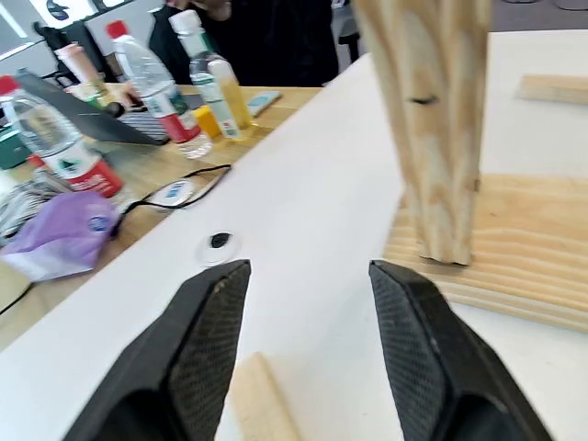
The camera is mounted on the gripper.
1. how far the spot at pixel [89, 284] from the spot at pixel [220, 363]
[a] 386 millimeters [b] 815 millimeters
a
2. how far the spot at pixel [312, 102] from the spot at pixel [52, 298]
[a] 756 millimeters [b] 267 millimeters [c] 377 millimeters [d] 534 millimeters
d
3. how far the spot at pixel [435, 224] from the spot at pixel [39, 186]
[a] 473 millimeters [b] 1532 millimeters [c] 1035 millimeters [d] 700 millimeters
d
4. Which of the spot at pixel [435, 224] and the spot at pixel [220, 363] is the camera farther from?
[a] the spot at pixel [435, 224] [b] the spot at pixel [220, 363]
a
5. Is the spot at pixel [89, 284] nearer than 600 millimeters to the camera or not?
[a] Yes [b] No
a
